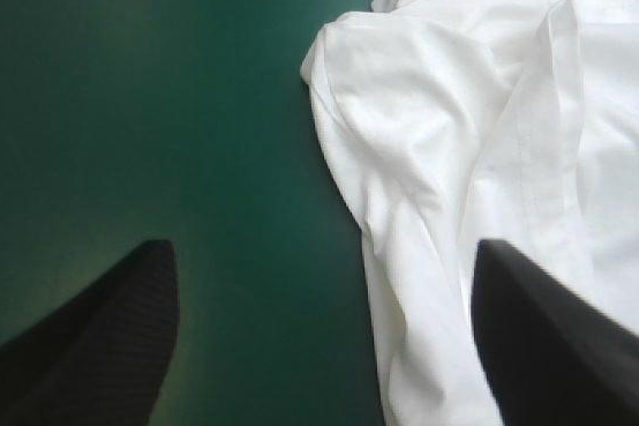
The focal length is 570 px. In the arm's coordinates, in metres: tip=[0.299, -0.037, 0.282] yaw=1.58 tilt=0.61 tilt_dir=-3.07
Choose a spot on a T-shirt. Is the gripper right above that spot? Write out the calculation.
T-shirt: at (510, 95)
Going straight down, the gripper lands at: (344, 274)
Gap right in the picture ≈ 0.102 m
Gap up in the picture ≈ 0.100 m
Picture right, in the arm's axes = (cos(yaw), sin(yaw)) = (cos(1.58), sin(1.58)) = (-0.009, 1.000)
Picture up, in the arm's axes = (-sin(yaw), cos(yaw)) = (-1.000, -0.009)
Move = gap right * picture right + gap up * picture up = 0.102 * (-0.009, 1.000) + 0.100 * (-1.000, -0.009) = (-0.101, 0.101) m
New position = tip + move = (0.299, -0.037) + (-0.101, 0.101) = (0.198, 0.064) m
Length of the move = sqrt((-0.101)^2 + 0.101^2) = 0.143 m
Lined up (within 0.02 m)? 0.143 >= 0.02, so no
